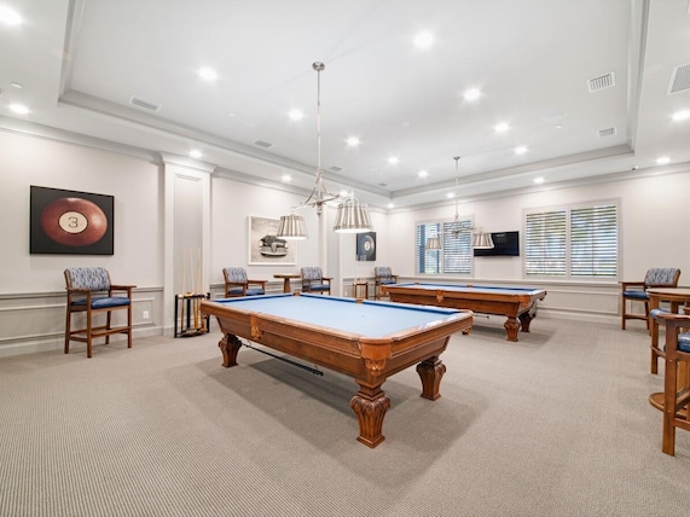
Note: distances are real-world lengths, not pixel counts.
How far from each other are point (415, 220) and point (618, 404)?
704 cm

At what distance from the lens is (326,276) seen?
7726 millimetres

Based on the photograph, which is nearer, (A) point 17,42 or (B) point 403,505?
(B) point 403,505

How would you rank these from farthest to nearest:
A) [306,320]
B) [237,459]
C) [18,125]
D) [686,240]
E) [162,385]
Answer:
[686,240] → [18,125] → [162,385] → [306,320] → [237,459]

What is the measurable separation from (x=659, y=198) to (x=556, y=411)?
5657 millimetres

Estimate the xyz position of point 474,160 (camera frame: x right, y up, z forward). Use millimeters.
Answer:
(2468, 1877, 5832)

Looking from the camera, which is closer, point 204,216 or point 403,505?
point 403,505

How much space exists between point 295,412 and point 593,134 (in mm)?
5650

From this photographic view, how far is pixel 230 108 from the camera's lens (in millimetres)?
3935

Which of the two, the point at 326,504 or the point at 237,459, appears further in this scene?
the point at 237,459

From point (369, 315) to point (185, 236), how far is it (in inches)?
157

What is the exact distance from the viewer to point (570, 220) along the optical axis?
6.43 metres

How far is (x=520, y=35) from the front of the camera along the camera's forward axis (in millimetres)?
2653

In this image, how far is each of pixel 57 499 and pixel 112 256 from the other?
12.9ft

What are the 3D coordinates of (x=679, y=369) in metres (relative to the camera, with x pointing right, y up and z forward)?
(2.91, -0.96, 2.65)

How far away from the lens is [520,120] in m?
4.23

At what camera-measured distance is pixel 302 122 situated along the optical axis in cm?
433

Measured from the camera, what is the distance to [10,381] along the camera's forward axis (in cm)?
301

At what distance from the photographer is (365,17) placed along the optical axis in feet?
8.10

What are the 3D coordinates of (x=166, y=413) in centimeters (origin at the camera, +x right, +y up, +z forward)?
(-139, -121, 239)

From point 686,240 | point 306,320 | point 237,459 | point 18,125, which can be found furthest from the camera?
point 686,240

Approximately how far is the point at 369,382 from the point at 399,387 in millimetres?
1088

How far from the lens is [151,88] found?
3499 millimetres
